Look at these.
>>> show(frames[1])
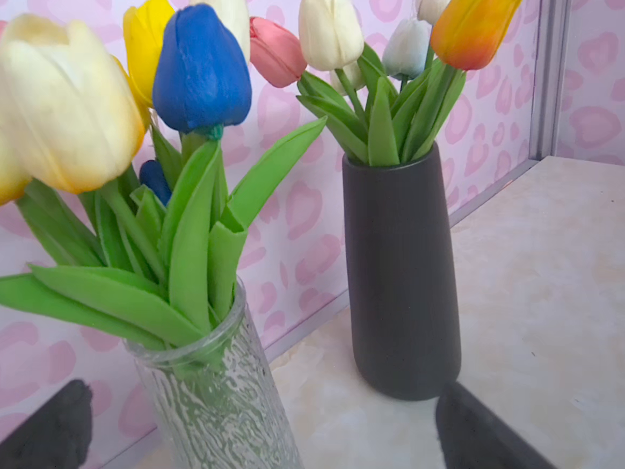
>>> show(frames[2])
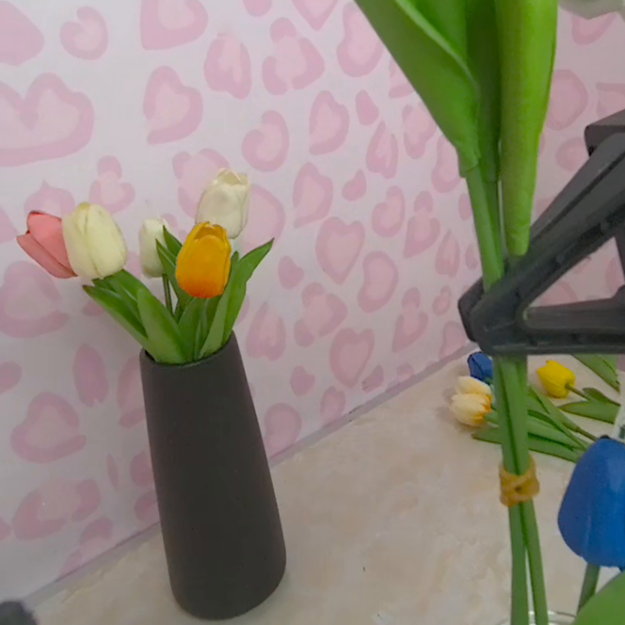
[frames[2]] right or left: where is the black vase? left
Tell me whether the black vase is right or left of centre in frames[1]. right
